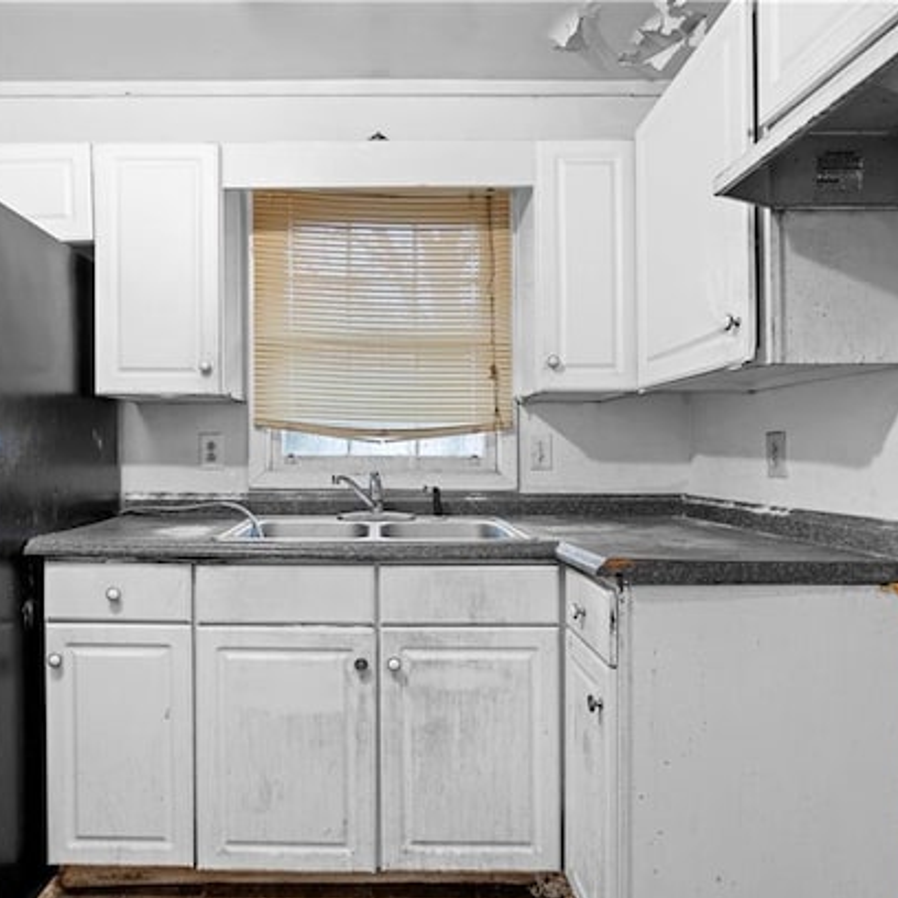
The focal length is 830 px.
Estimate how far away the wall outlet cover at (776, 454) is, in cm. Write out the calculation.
Edges: (775, 430), (777, 478)
Real size ≈ 12.2 cm
Apparent size = √((777 − 775)² + (478 − 430)²) = 48 px
Depth = focal length × real size / apparent size = 830 × 12.2 / 48 = 211.0 cm
